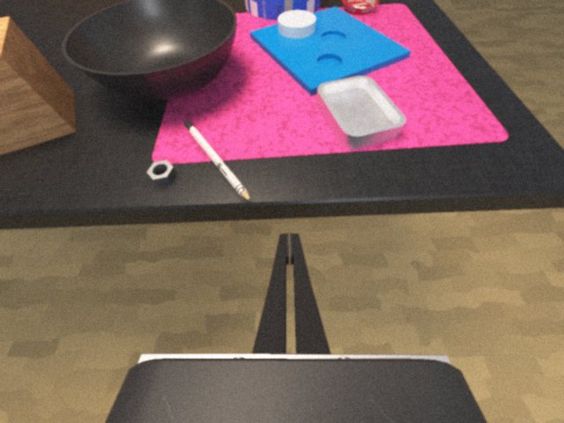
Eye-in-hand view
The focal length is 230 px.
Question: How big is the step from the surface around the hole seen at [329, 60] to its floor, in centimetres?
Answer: 0.5 centimeters

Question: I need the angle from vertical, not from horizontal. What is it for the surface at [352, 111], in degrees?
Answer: 90 deg

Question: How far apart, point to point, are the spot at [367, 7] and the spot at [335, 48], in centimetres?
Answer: 12.7 centimeters

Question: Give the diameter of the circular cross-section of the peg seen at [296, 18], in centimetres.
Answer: 5.1 centimeters

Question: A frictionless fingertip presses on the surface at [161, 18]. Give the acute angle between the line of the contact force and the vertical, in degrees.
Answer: 61 deg

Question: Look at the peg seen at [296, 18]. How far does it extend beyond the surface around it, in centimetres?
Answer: 1.2 centimeters

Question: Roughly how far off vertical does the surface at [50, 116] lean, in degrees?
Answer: 0 deg

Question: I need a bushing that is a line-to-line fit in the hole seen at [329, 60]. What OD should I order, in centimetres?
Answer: 3.1 centimeters

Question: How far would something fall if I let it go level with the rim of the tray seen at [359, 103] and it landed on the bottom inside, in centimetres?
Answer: 1.1 centimeters

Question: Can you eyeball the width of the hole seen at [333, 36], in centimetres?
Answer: 3.3 centimeters

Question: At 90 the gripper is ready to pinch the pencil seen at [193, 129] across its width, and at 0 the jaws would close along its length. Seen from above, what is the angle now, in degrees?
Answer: 53 deg

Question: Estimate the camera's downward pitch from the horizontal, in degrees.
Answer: 60 deg

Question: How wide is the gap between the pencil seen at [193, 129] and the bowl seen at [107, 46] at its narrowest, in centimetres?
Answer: 2.7 centimeters

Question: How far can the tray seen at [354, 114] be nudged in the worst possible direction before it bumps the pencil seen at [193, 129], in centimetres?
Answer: 10.1 centimeters

